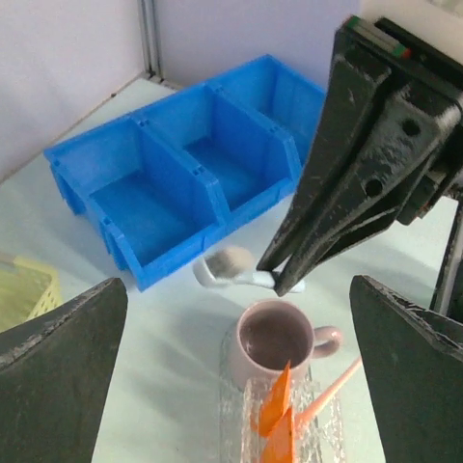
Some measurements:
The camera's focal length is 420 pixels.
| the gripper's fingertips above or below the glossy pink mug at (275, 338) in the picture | above |
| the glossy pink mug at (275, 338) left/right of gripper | right |
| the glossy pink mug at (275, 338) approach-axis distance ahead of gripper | 163 millimetres |
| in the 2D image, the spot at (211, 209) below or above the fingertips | above |
